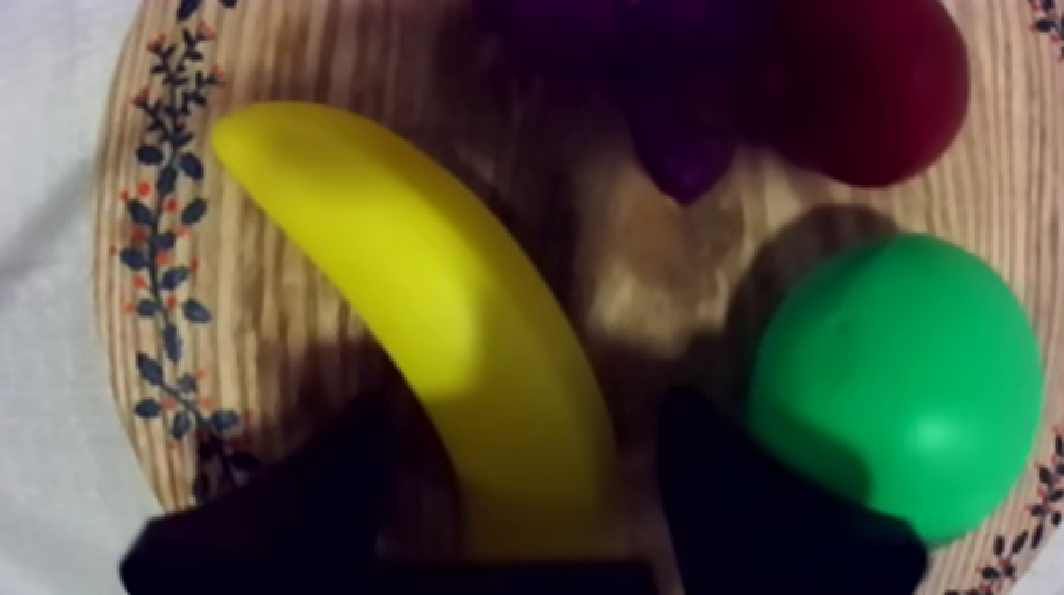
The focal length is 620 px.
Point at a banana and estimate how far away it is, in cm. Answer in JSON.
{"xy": [393, 228], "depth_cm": 9.6}
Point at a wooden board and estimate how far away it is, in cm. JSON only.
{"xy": [241, 350], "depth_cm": 12.4}
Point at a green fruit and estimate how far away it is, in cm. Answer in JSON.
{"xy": [895, 391], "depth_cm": 8.5}
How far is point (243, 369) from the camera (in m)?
0.12
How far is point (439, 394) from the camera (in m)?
0.10
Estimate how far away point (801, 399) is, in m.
0.10
